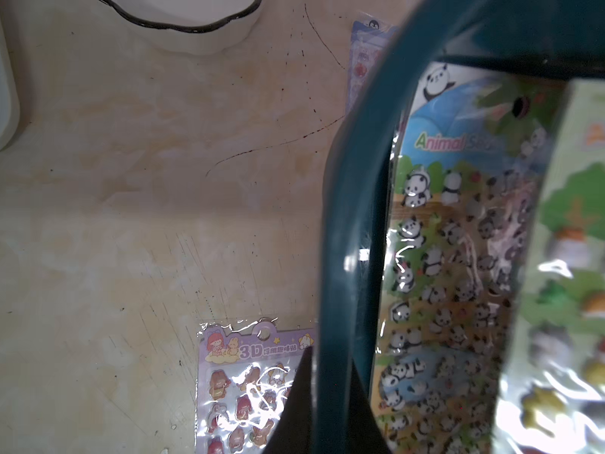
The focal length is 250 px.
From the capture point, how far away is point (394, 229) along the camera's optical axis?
9.0 cm

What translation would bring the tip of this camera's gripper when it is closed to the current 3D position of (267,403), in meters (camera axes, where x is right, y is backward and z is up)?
(-0.034, -0.108, -0.080)

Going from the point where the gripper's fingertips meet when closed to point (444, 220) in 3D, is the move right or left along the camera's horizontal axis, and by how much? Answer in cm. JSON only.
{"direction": "right", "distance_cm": 4.4}

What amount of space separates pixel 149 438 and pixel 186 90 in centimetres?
23.7

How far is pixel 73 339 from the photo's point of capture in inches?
7.18

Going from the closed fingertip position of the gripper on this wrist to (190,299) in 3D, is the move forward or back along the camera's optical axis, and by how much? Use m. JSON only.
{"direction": "forward", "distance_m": 0.100}

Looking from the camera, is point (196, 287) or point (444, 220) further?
point (196, 287)

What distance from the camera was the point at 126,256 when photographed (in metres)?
0.190

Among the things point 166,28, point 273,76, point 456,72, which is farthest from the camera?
point 273,76

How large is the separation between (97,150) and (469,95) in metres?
0.227

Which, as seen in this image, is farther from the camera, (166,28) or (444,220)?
(166,28)

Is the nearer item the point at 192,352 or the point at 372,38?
the point at 192,352

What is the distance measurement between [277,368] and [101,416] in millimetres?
117

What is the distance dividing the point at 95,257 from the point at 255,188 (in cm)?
11.7

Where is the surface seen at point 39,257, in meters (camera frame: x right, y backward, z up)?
(-0.170, -0.180, -0.018)

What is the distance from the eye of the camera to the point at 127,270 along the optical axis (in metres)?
0.190

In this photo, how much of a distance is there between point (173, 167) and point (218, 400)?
0.167 metres

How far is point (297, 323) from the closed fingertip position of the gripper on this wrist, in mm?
118

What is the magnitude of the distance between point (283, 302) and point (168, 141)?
0.145 meters

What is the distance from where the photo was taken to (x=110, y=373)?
186 mm

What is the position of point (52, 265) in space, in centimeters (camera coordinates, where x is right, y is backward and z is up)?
(-16.3, -18.1, -2.4)

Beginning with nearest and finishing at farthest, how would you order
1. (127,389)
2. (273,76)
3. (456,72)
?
(456,72), (127,389), (273,76)

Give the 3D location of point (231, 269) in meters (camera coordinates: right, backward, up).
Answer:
(-0.054, -0.203, -0.031)

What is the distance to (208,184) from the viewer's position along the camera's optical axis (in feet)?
0.662

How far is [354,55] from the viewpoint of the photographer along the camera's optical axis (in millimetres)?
229

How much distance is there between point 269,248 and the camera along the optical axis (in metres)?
0.209

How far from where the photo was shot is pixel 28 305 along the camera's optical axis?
0.178 metres
